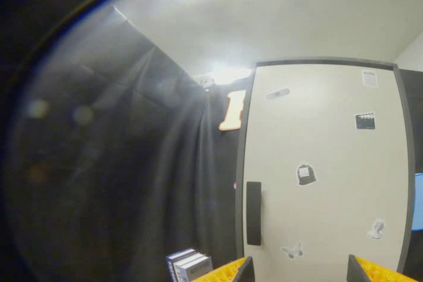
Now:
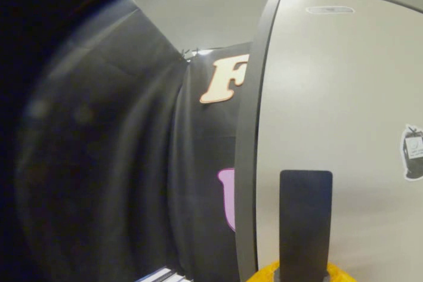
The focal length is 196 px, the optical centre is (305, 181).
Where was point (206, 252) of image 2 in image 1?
[221, 242]
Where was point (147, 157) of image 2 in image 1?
[180, 170]
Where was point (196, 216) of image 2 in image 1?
[216, 215]
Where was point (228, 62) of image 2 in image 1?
[239, 95]
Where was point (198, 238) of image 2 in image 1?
[217, 232]
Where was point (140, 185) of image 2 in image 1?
[174, 191]
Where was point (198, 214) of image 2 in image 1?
[218, 214]
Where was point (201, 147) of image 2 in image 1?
[221, 164]
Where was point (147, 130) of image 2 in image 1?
[179, 150]
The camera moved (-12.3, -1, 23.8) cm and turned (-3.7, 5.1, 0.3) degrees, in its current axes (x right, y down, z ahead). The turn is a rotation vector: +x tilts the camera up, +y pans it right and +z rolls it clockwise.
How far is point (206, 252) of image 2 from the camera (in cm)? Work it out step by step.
Same point in image 1: (221, 242)
Lens distortion: too large to triangulate
Estimated depth ≈ 65.9 cm
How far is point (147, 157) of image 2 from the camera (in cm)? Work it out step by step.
Same point in image 1: (180, 170)
Lens distortion: too large to triangulate
Estimated depth ≈ 56.3 cm
